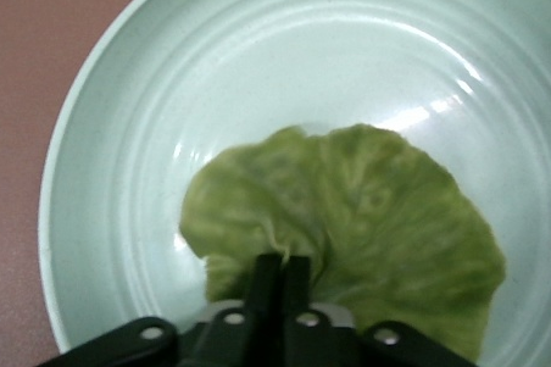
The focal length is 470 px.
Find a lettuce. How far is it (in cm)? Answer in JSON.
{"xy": [401, 249], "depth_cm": 15.7}
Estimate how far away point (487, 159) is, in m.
0.18
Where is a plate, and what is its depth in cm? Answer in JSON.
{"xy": [323, 22], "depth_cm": 17.9}
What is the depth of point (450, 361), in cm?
10.3
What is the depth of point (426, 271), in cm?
15.7
